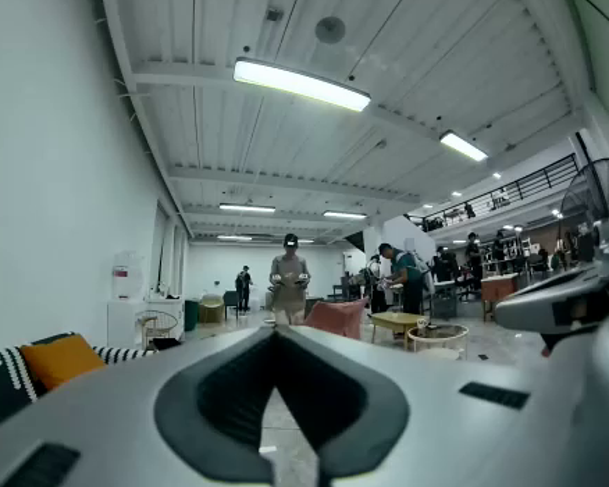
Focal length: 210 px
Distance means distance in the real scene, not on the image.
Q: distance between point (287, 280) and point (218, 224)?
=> 314.5cm
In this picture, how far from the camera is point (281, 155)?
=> 287.5cm
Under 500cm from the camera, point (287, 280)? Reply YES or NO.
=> YES
